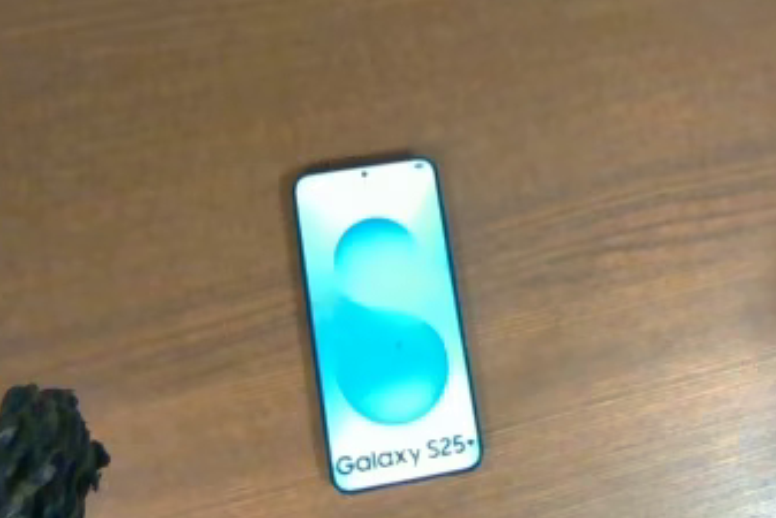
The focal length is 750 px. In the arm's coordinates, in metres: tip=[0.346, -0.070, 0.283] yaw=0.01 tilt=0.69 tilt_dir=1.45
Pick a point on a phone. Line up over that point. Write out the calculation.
Phone: pixel (401, 424)
Going straight down, the gripper lands at: (382, 361)
Offset right in the image ≈ 0.011 m
Offset up in the image ≈ -0.029 m
Image right, in the arm's axes = (cos(yaw), sin(yaw)) = (cos(0.01), sin(0.01)) = (1.000, 0.010)
Image up, in the arm's axes = (-sin(yaw), cos(yaw)) = (-0.010, 1.000)
Move = offset right × image right + offset up × image up = 0.011 × (1.000, 0.010) + (-0.029) × (-0.010, 1.000) = (0.011, -0.029) m
Target = tip + move = (0.346, -0.070) + (0.011, -0.029) = (0.357, -0.099) m
Distance to move = √(0.011² + (-0.029)²) = 0.031 m
Already lined up (within 0.02 m)? 0.031 ≥ 0.02, so no
